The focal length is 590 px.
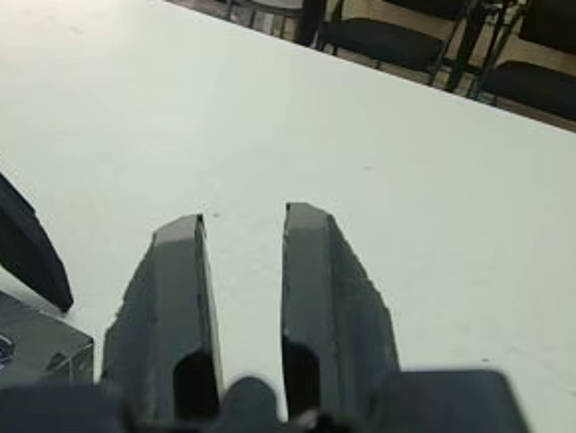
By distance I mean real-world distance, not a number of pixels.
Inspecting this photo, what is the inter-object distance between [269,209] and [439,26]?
227.1cm

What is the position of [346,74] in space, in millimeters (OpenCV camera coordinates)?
(59, -144, 612)

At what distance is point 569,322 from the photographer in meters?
0.300

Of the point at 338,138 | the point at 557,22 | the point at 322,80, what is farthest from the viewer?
the point at 557,22

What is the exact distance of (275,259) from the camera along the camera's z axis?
296 mm

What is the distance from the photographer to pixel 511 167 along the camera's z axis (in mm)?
469

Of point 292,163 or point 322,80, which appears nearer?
point 292,163

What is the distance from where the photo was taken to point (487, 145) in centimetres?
50.2

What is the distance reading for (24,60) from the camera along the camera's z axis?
0.468m

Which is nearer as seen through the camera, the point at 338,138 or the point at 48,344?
the point at 48,344

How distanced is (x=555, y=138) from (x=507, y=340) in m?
0.338

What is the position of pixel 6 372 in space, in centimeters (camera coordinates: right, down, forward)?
(-8.3, 4.6, 16.9)

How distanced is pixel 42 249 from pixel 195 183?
137 mm

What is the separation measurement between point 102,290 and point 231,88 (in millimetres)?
294

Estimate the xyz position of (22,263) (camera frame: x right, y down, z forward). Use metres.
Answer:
(-0.102, 0.018, 0.223)

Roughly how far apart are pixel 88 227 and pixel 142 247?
0.030 m

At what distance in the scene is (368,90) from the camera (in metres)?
0.575

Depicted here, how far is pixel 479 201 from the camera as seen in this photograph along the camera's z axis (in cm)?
40.2

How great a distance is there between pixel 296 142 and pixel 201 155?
0.269 feet

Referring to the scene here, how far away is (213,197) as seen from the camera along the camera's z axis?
33.8cm

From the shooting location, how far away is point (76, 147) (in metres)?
0.357

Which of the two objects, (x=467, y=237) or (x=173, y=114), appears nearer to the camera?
(x=467, y=237)

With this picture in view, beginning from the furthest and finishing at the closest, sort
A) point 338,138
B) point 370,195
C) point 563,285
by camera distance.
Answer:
point 338,138
point 370,195
point 563,285
